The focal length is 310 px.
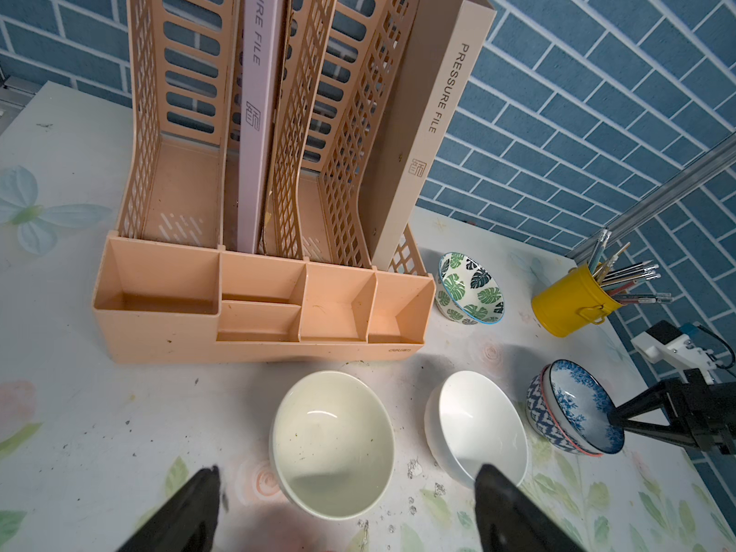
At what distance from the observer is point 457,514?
1.089ft

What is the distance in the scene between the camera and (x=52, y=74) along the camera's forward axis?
41.0cm

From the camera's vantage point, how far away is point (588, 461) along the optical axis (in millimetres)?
472

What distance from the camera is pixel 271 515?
0.832 ft

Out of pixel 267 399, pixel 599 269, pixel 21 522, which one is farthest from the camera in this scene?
pixel 599 269

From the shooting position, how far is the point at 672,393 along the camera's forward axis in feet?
1.269

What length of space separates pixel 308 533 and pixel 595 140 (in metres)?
0.752

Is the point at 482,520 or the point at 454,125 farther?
the point at 454,125

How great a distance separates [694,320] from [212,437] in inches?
35.84

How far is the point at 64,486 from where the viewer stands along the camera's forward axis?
8.10 inches

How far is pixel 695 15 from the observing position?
1.590 ft

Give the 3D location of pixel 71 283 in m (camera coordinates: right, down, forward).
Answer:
(-0.286, 0.006, 0.280)

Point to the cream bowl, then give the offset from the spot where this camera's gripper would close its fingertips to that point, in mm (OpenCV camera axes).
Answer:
[331, 445], offset (-32, 108, 214)

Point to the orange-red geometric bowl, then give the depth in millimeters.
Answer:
(537, 411), 427 millimeters

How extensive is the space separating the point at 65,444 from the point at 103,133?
0.361 m

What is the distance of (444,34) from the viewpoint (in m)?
0.229

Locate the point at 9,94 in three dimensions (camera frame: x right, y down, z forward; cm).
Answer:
(-46.9, -22.3, 38.4)

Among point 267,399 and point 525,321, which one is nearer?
point 267,399

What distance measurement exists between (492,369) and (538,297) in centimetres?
22.5
